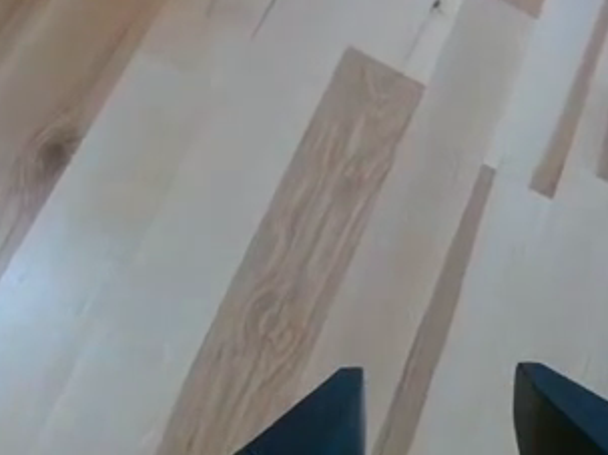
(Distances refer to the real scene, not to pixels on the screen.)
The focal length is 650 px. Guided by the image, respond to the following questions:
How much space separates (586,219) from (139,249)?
23.0 centimetres

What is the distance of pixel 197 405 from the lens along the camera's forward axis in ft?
0.93

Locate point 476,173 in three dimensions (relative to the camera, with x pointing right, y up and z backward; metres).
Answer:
(0.091, 0.028, -0.336)

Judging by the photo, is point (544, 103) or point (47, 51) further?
point (544, 103)

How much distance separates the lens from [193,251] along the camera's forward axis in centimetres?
30.3

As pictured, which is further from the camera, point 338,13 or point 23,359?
point 338,13

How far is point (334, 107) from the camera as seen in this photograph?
1.094 feet

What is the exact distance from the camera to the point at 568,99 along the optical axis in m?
0.36

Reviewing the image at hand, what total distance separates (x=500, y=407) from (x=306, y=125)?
16.9cm

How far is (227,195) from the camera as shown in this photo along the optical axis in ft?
1.02

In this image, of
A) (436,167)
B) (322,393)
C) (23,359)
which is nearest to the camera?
(322,393)

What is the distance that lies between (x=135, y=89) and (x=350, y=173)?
10.8cm

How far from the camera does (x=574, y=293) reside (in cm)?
32.6

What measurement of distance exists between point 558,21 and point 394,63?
108mm

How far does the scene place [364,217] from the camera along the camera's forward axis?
320 mm

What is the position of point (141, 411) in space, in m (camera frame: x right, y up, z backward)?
(-0.069, -0.079, -0.280)

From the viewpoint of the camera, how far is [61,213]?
298mm

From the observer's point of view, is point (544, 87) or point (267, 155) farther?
point (544, 87)

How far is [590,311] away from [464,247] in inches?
3.03

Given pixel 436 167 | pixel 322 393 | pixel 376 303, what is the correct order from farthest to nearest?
pixel 436 167 → pixel 376 303 → pixel 322 393

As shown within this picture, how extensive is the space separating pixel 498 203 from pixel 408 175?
51 mm

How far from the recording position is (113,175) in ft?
1.01

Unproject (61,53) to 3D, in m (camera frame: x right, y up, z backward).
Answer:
(-0.110, 0.079, -0.319)
